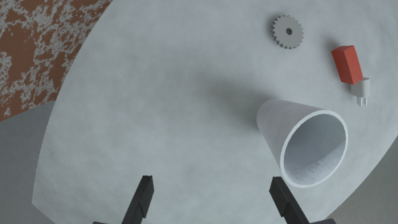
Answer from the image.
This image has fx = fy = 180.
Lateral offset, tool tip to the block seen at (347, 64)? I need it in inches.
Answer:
right by 7.4 in
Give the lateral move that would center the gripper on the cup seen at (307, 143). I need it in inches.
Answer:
right by 4.6 in
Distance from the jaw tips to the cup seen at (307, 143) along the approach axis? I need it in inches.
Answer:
around 3.1 in
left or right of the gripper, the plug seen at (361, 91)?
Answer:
right
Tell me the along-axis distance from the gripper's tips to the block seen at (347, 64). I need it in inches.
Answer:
around 4.2 in
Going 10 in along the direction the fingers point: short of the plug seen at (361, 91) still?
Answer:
no
